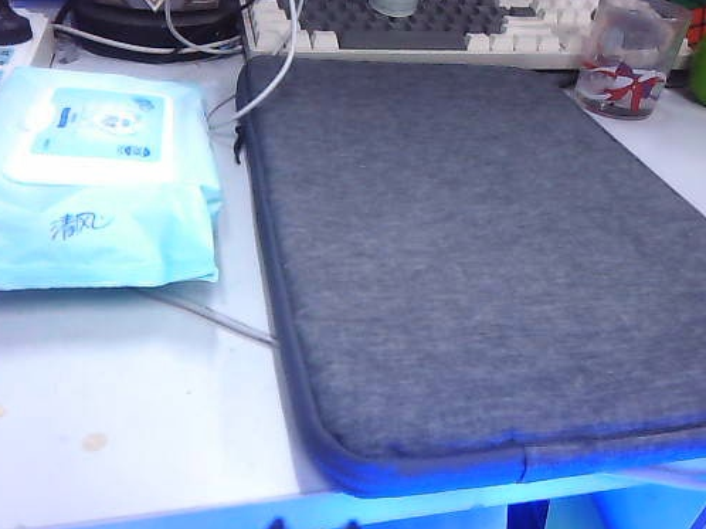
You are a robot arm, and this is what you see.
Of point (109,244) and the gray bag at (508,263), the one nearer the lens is point (109,244).
